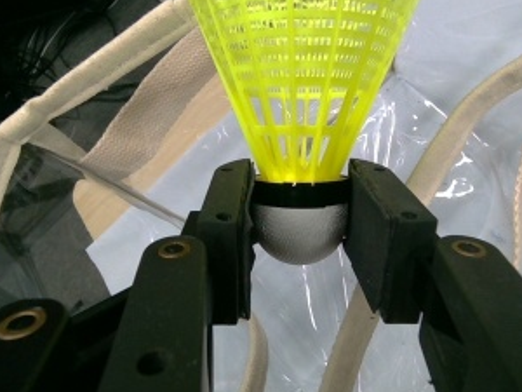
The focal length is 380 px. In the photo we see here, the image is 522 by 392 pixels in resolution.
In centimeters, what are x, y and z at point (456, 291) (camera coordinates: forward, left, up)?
(6.2, -3.3, -1.6)

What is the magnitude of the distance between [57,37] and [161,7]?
173.0cm

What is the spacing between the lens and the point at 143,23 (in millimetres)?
126

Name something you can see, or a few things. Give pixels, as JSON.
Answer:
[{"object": "yellow net skirt", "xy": [301, 69]}]

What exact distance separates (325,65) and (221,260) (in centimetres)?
4.3

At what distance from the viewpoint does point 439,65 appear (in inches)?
11.68

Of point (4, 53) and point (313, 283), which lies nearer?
point (313, 283)

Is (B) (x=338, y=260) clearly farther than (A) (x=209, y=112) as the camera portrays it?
No

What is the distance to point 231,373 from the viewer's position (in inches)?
11.43

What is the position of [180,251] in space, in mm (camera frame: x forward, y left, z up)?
(73, 15, -11)

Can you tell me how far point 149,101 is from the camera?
17.6 centimetres

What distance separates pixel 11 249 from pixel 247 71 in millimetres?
1619

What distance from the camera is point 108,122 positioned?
4.388 feet

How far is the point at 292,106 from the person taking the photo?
0.242ft

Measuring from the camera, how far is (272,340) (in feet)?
0.94

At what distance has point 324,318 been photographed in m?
0.28

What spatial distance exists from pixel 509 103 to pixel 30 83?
171.8cm

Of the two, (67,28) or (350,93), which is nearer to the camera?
(350,93)
